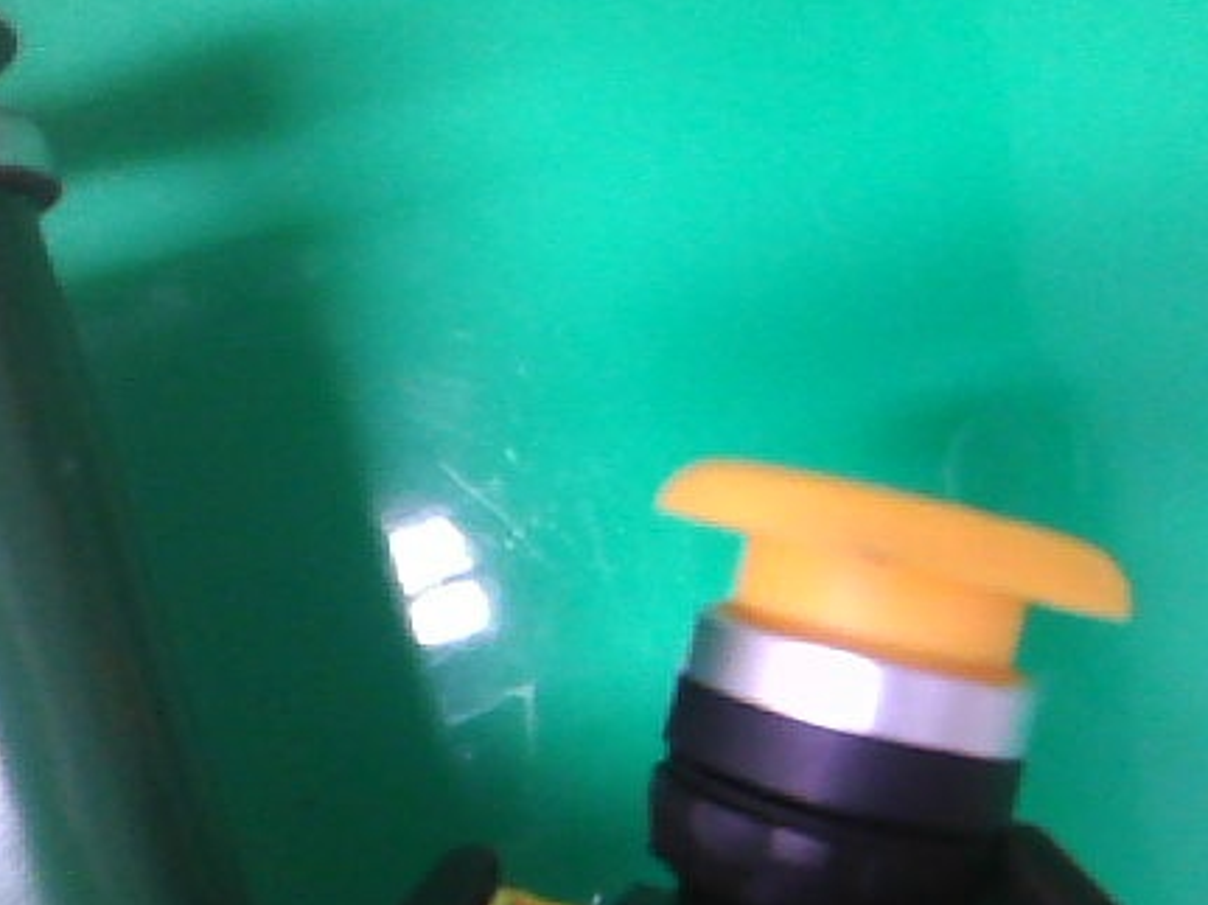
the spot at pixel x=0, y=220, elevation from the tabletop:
6.2 centimeters
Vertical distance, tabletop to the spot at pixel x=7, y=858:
6.7 centimeters
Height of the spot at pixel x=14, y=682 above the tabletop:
6.6 centimeters
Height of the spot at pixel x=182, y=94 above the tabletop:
0.0 centimeters
